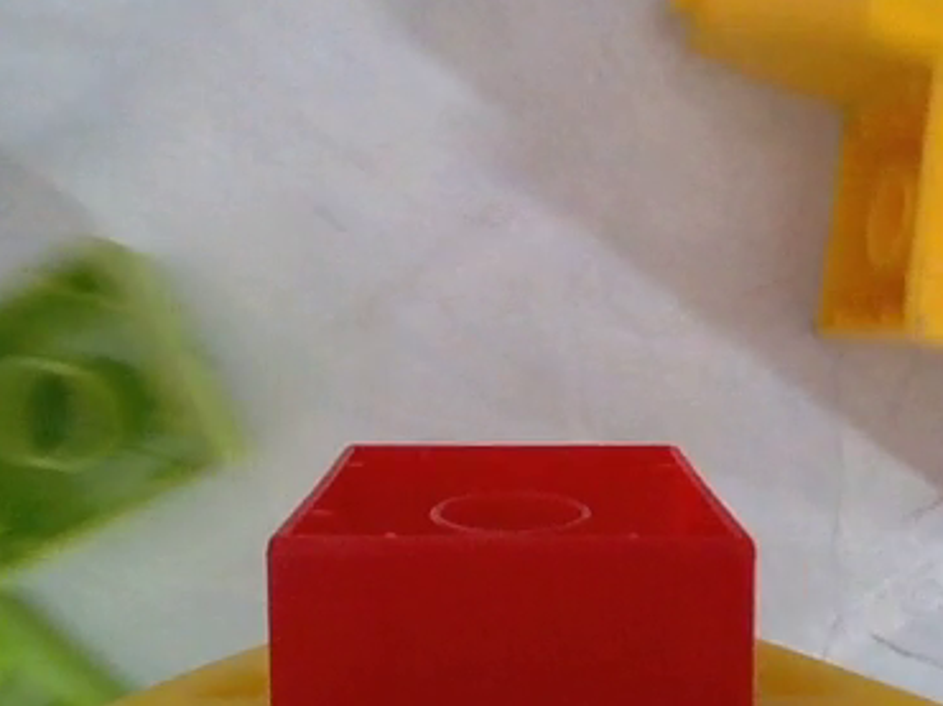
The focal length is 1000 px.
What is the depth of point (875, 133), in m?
0.132
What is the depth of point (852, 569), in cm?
14.2
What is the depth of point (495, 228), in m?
0.144
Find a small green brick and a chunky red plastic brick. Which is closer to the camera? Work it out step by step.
Small green brick: at (62, 403), depth ~ 12.3 cm
Chunky red plastic brick: at (513, 689), depth ~ 5.2 cm
Comparison: 5.2 < 12.3
Closer: chunky red plastic brick
